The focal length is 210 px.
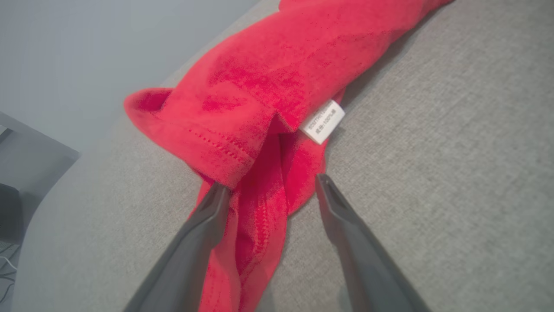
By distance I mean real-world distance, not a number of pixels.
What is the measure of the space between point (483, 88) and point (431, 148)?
5.2 cm

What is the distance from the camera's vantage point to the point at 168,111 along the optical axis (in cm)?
11.3

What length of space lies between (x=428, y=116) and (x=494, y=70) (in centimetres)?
5.2

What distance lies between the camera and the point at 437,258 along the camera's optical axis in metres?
0.09

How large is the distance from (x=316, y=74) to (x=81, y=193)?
0.28 meters

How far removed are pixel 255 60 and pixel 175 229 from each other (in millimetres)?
123

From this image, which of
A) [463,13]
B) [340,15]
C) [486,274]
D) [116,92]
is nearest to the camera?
[486,274]

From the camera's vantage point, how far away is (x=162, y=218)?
0.16 meters

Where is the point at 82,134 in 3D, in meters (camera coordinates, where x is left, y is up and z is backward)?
(0.459, 0.042, -0.498)

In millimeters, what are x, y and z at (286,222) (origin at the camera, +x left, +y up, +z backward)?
(-6, -38, -117)

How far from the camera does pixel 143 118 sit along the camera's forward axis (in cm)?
10.5

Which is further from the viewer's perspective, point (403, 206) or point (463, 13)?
point (463, 13)

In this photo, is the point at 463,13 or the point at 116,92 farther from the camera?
the point at 116,92

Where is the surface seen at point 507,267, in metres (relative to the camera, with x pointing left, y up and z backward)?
(-0.100, -0.050, -0.085)

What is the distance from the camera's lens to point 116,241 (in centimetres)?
16.6

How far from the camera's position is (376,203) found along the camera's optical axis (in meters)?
0.11

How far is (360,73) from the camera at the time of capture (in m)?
0.13

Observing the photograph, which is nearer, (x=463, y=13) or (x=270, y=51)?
(x=270, y=51)

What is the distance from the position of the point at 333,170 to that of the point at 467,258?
72 millimetres

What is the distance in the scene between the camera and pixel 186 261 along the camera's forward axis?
2.46 inches

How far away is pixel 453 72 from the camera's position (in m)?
0.13

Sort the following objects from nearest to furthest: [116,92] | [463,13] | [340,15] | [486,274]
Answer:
[486,274] < [340,15] < [463,13] < [116,92]

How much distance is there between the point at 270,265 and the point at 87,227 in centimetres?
19.1
